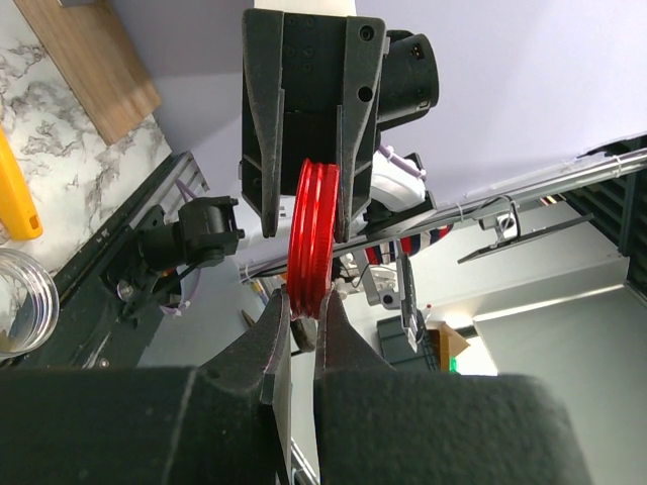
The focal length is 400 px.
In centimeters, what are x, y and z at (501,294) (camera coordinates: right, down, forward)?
(141.0, 38.0, 318.0)

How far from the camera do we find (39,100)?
0.455 m

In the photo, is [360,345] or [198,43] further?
[198,43]

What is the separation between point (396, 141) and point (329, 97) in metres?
0.601

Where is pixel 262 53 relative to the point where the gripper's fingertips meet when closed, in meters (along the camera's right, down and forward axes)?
(-0.026, -0.119, 0.053)

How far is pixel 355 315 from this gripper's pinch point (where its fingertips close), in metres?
3.153

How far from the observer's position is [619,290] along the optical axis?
10.338ft

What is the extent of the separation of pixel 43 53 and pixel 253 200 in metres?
0.454

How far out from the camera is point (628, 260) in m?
3.064

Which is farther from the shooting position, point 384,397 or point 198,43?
point 198,43

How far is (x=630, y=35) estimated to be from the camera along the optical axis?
718mm

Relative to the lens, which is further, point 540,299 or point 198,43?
point 540,299

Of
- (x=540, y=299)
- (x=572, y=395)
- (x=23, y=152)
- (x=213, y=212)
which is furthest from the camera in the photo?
(x=540, y=299)

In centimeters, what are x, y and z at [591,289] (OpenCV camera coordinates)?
(216.4, 34.3, 320.3)

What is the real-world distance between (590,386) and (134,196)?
309.0 centimetres

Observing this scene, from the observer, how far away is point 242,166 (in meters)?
0.237

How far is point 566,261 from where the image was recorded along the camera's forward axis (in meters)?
3.179

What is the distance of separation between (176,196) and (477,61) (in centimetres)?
60.6

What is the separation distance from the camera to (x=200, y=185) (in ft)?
2.738

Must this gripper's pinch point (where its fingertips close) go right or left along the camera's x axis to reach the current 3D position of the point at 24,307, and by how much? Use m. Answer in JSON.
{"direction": "left", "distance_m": 0.182}

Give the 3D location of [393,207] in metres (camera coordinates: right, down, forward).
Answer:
(0.092, -0.055, 0.548)

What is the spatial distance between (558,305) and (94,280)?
3518mm

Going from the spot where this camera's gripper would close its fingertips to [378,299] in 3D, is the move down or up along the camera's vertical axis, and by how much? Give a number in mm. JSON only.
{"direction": "down", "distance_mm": 109}

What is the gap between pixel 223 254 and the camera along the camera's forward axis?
20.87 inches

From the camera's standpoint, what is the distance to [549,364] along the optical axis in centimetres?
285.4

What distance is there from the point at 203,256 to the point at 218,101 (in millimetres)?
387

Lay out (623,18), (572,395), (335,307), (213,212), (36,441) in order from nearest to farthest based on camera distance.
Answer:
(36,441), (335,307), (213,212), (623,18), (572,395)
